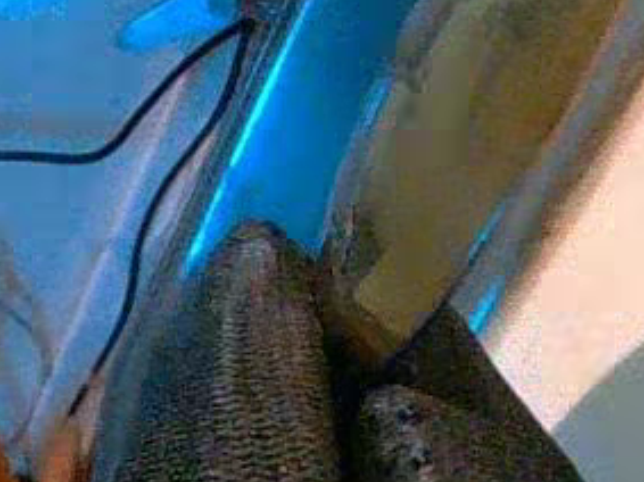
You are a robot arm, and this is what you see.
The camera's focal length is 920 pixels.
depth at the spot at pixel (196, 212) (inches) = 20.7
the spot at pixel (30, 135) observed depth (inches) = 22.5
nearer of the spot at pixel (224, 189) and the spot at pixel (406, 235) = spot at pixel (406, 235)
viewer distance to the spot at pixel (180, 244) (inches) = 20.9
